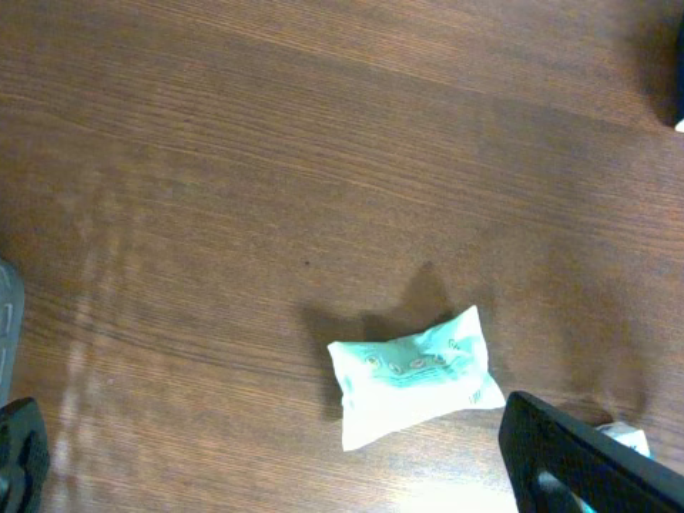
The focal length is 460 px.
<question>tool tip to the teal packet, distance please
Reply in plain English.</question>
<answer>Around 27.1 cm, I'd say.</answer>
